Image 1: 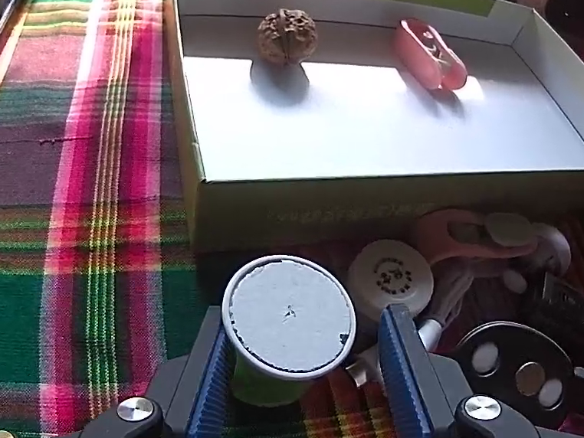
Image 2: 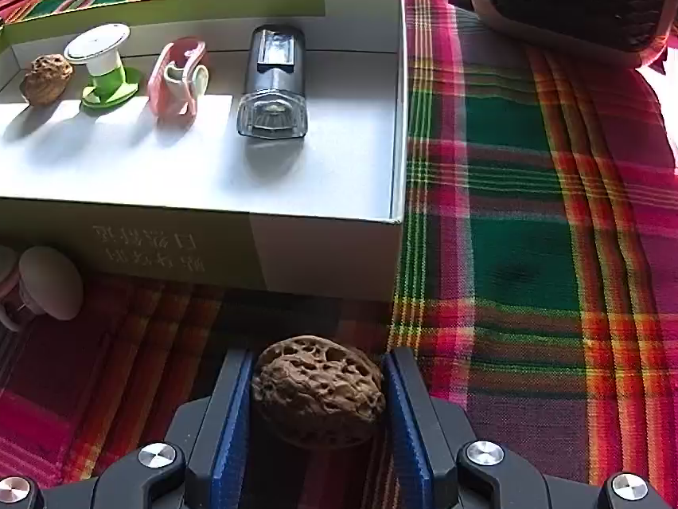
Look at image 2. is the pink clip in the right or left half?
left
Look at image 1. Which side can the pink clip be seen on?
right
